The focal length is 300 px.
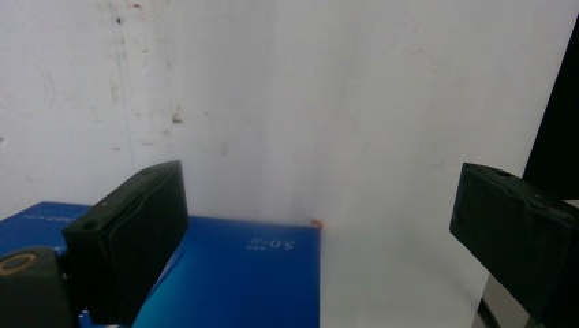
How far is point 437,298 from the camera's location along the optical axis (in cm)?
25.5

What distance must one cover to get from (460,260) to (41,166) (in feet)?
1.168

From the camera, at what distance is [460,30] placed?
186mm

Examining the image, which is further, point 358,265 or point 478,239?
point 358,265

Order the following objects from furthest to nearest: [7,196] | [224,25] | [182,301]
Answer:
[7,196], [224,25], [182,301]

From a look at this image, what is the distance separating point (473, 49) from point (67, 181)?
0.324 m

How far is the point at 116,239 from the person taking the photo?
60 mm

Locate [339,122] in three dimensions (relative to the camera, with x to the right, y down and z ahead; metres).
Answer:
(0.035, -0.030, 0.211)

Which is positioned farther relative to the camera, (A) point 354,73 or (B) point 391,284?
(B) point 391,284

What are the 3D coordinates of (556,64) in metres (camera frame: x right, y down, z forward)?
(0.170, -0.064, 0.188)

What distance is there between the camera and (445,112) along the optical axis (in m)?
0.203

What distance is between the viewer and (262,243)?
21.3 centimetres

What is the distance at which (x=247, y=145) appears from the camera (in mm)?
223

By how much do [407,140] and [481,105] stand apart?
5.2cm

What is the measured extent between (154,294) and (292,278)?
3.14 inches

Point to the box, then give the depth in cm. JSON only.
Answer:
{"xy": [239, 274], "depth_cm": 18.5}

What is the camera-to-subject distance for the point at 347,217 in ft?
0.774

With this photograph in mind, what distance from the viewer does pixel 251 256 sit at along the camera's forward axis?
0.200 m
